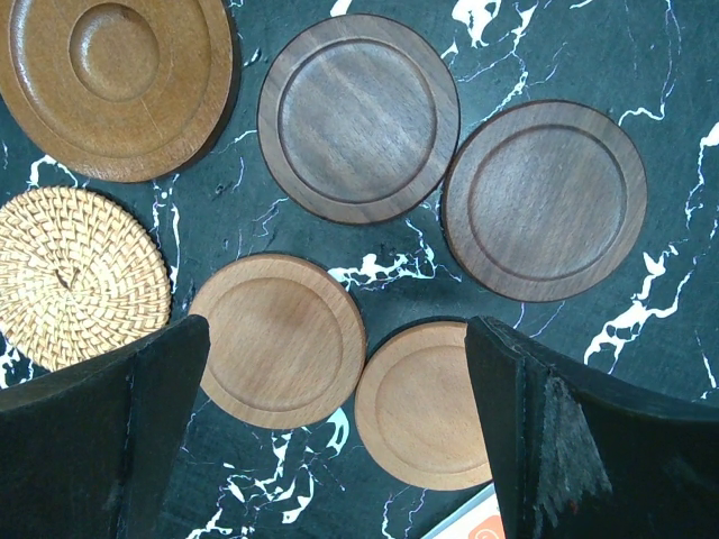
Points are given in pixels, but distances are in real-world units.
Point (648, 421) and point (289, 476) sit about 216 millimetres from each other.
A straight line from point (227, 341) to point (521, 230) would be 149 millimetres long.
The vector from point (230, 55) to point (582, 501) has a length of 197 millimetres.
Comparing point (648, 421) with point (230, 55), the nearer to the camera is point (648, 421).
